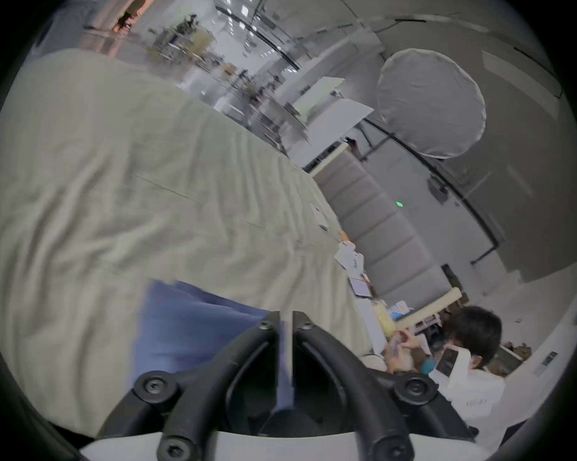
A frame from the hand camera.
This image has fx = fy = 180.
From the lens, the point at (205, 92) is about one hundred eleven inches away.
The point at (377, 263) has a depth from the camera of thirty-three inches.
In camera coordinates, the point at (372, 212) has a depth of thirty-seven inches.
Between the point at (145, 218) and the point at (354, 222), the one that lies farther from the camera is the point at (354, 222).
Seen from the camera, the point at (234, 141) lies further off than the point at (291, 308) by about thirteen inches.
